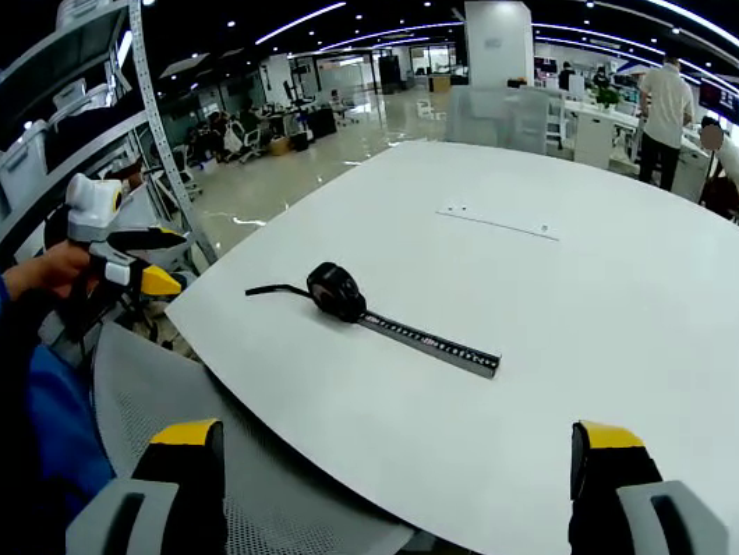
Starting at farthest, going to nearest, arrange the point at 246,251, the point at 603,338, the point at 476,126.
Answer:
the point at 476,126 > the point at 246,251 > the point at 603,338

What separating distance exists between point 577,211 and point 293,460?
0.805 metres

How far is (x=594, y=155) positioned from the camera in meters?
2.213

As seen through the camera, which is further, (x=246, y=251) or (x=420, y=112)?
(x=420, y=112)

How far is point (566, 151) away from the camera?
2.580 meters

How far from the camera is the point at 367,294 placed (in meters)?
0.512

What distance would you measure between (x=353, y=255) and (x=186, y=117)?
691.3 centimetres

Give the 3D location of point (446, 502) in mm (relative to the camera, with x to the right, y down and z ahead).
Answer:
(78, 239, 239)

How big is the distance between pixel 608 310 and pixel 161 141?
1378mm

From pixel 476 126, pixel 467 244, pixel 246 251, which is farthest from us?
pixel 476 126

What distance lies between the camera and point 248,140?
16.101 ft

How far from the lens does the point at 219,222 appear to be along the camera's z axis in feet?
10.157

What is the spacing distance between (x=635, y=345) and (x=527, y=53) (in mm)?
6638

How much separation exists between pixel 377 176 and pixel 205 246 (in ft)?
2.529

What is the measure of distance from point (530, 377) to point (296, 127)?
18.410 ft

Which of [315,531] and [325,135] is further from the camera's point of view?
[325,135]

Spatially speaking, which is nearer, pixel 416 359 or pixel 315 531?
pixel 315 531

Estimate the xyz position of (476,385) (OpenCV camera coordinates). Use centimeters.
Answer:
(13.5, 13.8, 34.3)

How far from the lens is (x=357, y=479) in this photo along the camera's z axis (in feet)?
0.915

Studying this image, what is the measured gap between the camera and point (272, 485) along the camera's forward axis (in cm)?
27.6

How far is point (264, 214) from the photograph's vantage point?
2953mm

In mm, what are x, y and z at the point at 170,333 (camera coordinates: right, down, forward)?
(-871, 235, 1062)

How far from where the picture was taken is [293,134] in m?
4.783
